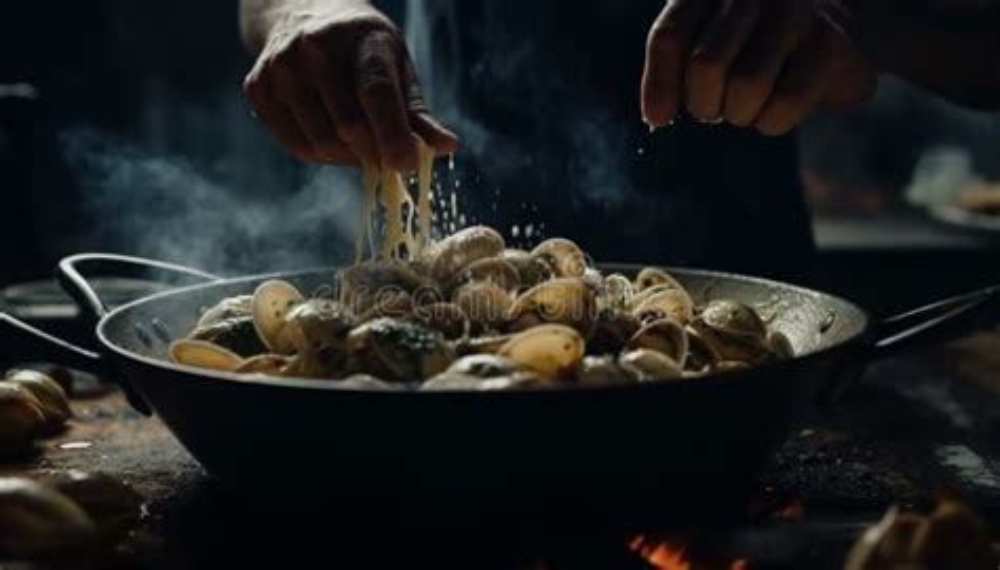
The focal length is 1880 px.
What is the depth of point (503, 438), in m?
0.907
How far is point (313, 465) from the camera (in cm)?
93.1
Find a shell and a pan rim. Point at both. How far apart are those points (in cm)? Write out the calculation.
Shell: at (482, 383), depth ~ 93.9 cm
Pan rim: at (560, 389), depth ~ 89.5 cm
Offset in the image plane ~ 3.8 cm
Depth offset = 93.9 - 89.5 = 4.4 cm
Total distance = sqrt(offset in the image plane**2 + depth offset**2) = sqrt(3.8**2 + 4.4**2) = 5.8 cm
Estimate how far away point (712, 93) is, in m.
1.057
